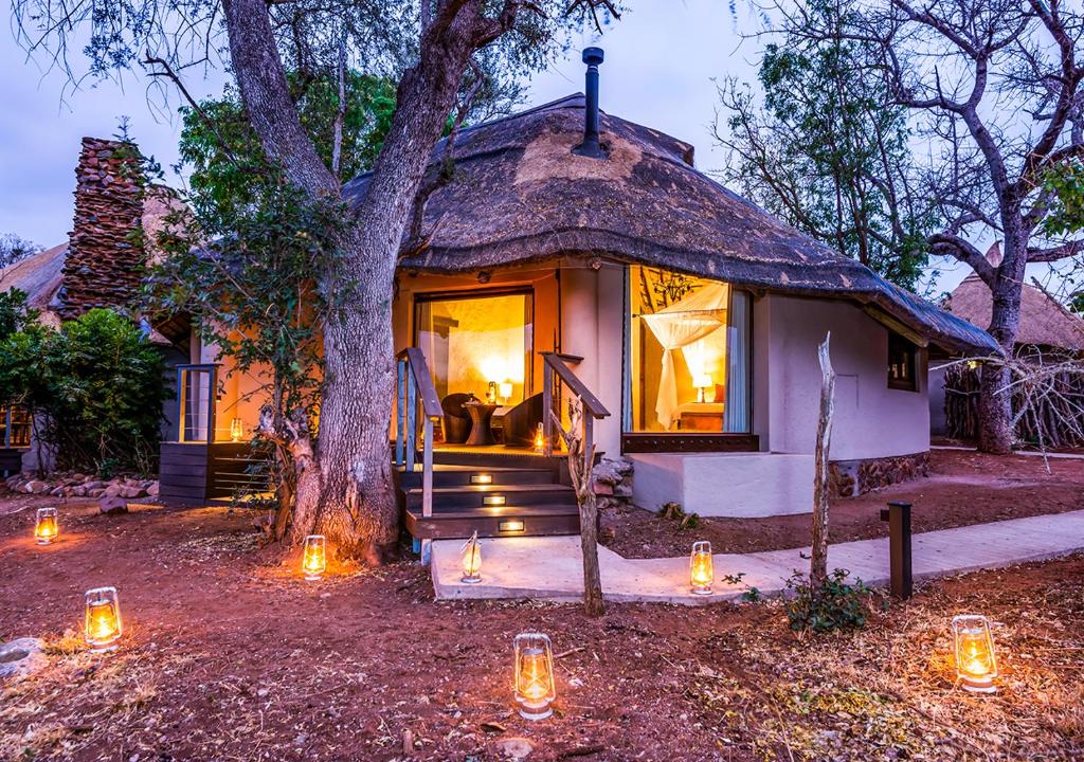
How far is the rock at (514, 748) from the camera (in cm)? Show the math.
Edge pixels: (495, 748), (533, 748)
Real size ≈ 13.6 cm
Size in pixels = 533 - 495 = 38 px
Focal length ≈ 630 px
Distance from the camera = focal length * real size / size in pixels = 630 * 13.6 / 38 = 225.5 cm
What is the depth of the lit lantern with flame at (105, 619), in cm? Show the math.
Edge pixels: (103, 586), (103, 652)
Real size ≈ 32.7 cm
Size in pixels = 652 - 586 = 66 px
Distance from the camera = focal length * real size / size in pixels = 630 * 32.7 / 66 = 312.1 cm
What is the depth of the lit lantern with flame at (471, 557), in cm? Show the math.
Edge pixels: (474, 532), (472, 583)
Real size ≈ 31.9 cm
Size in pixels = sqrt((474 - 472)^2 + (583 - 532)^2) = 51 px
Distance from the camera = focal length * real size / size in pixels = 630 * 31.9 / 51 = 394.1 cm
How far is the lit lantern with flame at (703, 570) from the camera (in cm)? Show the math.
Edge pixels: (701, 540), (701, 594)
Real size ≈ 33.4 cm
Size in pixels = 594 - 540 = 54 px
Distance from the camera = focal length * real size / size in pixels = 630 * 33.4 / 54 = 389.7 cm
